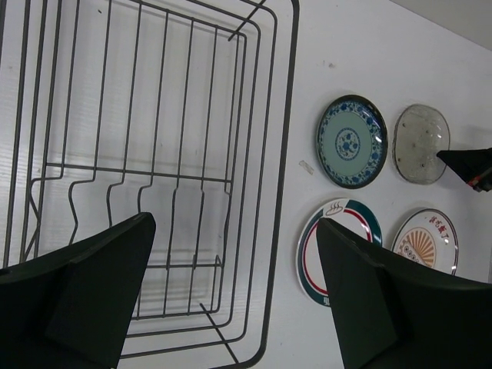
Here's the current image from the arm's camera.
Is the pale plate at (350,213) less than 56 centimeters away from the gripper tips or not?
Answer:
yes
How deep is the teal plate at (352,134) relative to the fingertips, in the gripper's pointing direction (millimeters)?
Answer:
304 millimeters
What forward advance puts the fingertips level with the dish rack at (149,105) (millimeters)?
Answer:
224 millimeters
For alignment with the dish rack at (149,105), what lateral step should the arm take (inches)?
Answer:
left by 4.4 inches
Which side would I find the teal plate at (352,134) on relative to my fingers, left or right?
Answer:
right
